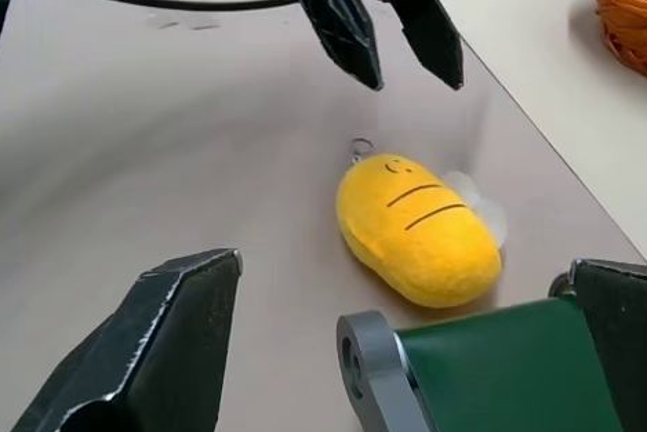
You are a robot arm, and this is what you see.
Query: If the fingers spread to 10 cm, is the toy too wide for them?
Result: no
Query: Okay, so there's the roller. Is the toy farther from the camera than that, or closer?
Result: farther
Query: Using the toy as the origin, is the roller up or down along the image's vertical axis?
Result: down
